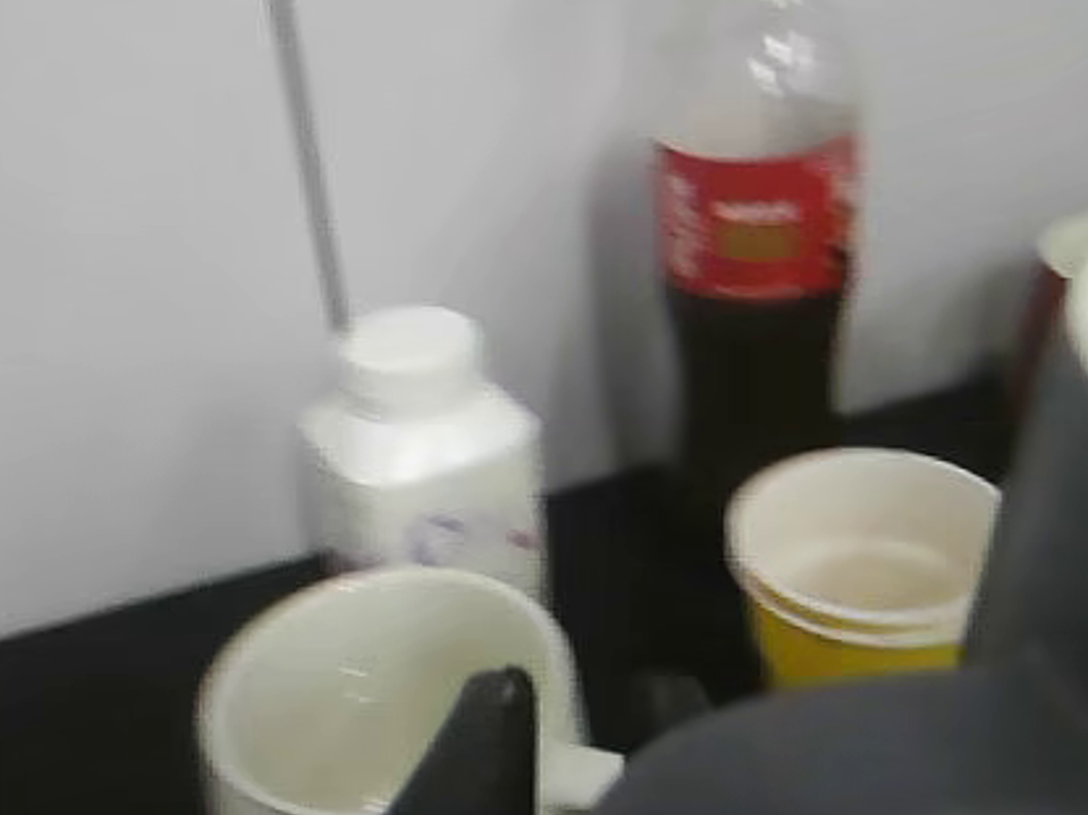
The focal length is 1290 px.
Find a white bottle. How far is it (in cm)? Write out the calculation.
Pixel: (423, 452)
Opposite edges: (308, 452), (538, 452)
Apparent size = 538 - 308 = 230 px
Real size ~ 7.9 cm
Depth = focal length * real size / apparent size = 1290 * 7.9 / 230 = 44.3 cm
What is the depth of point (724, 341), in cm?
47.1
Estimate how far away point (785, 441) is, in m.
0.485
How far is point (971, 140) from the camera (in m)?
0.545
